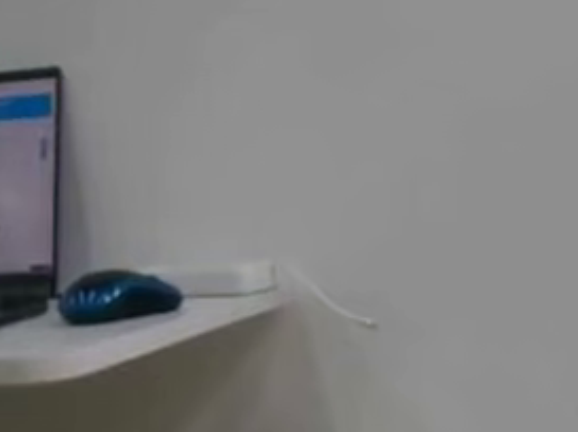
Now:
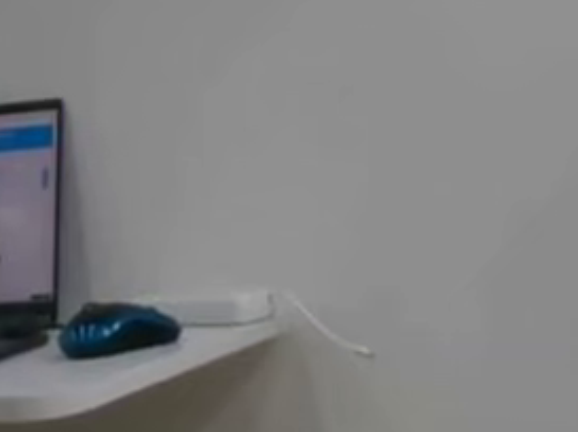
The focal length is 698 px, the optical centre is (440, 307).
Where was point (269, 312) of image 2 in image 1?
[273, 283]
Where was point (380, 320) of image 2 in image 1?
[382, 292]
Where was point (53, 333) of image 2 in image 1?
[53, 302]
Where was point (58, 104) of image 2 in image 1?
[56, 73]
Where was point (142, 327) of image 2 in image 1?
[144, 293]
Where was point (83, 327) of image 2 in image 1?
[83, 293]
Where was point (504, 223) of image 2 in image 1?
[509, 193]
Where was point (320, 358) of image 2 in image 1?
[323, 330]
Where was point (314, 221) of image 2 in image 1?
[316, 191]
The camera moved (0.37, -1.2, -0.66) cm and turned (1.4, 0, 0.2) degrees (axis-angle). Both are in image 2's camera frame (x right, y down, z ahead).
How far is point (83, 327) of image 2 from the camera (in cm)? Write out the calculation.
Same point in image 1: (83, 293)
Lens distortion: small
Without the rotation = (83, 293) rotated by (-1.4, 0, -0.2) degrees = (83, 311)
Parallax in y = 311 - 327 = -16 px
Pixels from centre = 311 - 307 = 4 px
Depth = (focal length * move down - pixels from centre * move ahead) / parallax = (698 * (-1.2) - 4 * (-0.66)) / (-16) = (-837.6 - (-2.64)) / (-16) = -834.96 / (-16) = 52.2 cm
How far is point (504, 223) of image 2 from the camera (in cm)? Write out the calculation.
Same point in image 1: (509, 193)
Lens distortion: small
Without the rotation = (509, 193) rotated by (-1.4, 0, -0.2) degrees = (508, 210)
Parallax in y = 210 - 223 = -13 px
Pixels from centre = 210 - 307 = -97 px
Depth = (focal length * move down - pixels from centre * move ahead) / parallax = (698 * (-1.2) - (-97) * (-0.66)) / (-13) = (-837.6 - 64.02) / (-13) = -901.62 / (-13) = 69.4 cm
